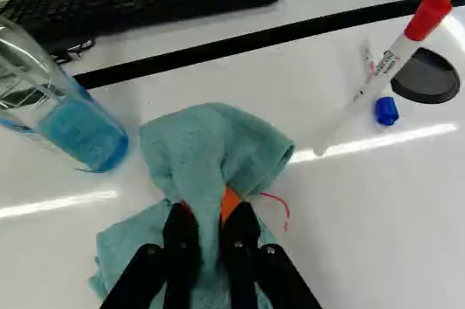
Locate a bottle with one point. (83, 127)
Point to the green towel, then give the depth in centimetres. (215, 140), 14.2 cm
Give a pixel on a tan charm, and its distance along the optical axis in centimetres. I'd need a view that shows the tan charm, and this one doesn't.
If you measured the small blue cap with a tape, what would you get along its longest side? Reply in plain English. Estimated 3.1 cm.
